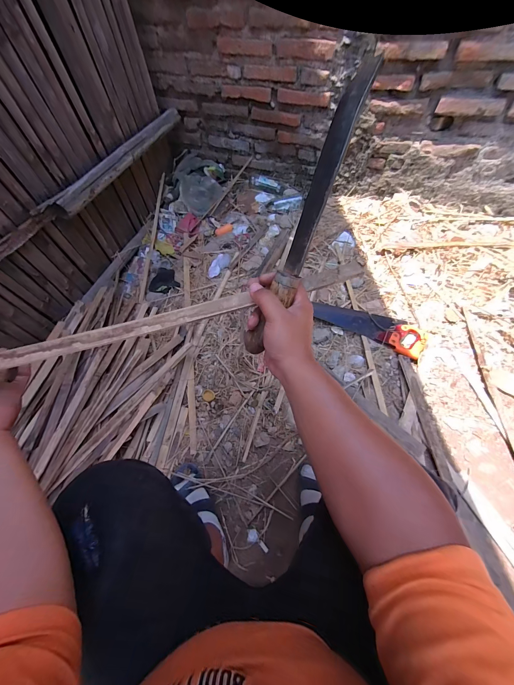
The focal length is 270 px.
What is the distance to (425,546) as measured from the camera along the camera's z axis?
0.232 m

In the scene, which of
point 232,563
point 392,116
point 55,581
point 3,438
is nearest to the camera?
point 55,581

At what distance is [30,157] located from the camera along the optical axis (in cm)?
75.3

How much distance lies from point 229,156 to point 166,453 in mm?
1334

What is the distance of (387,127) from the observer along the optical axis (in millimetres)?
1057

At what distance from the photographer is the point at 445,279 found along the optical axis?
101.0 centimetres

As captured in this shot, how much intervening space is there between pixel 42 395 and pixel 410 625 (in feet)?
3.127

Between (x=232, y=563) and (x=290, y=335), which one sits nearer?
(x=290, y=335)

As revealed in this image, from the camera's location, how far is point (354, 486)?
0.262 metres

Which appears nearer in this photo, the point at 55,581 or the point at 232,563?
the point at 55,581

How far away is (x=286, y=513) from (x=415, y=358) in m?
0.591

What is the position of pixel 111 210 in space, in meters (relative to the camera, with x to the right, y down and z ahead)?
(-0.549, -0.498, 1.026)

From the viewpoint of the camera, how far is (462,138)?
3.432 feet

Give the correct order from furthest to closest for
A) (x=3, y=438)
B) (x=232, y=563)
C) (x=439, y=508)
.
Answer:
(x=232, y=563), (x=3, y=438), (x=439, y=508)

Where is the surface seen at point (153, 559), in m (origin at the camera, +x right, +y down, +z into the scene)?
(-0.143, 0.301, 0.378)

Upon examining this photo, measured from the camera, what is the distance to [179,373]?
34.54 inches

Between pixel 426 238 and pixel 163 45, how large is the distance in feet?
4.210

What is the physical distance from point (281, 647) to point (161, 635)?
0.164m

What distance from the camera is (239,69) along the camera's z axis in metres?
1.036

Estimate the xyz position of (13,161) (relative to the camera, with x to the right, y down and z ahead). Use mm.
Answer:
(-640, -475, 717)

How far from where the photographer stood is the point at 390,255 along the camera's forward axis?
1.072 m

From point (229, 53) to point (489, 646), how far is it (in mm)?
1537
